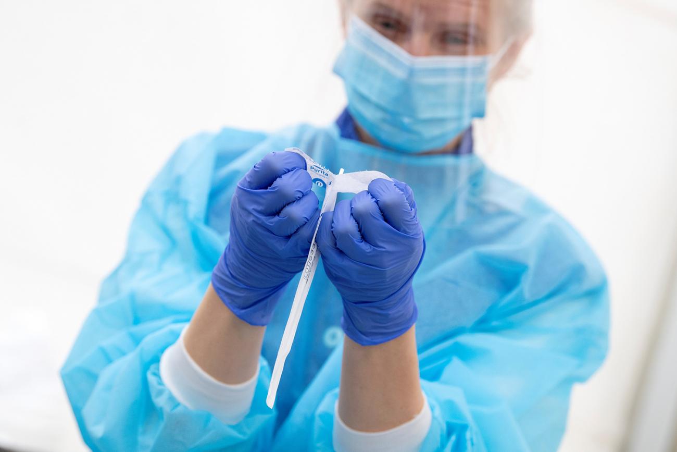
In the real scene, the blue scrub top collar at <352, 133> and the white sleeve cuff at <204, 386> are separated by 28.4 cm, point to point.
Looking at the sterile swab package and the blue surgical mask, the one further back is the blue surgical mask.
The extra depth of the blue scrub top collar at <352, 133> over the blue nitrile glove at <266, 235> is 22.0 cm.
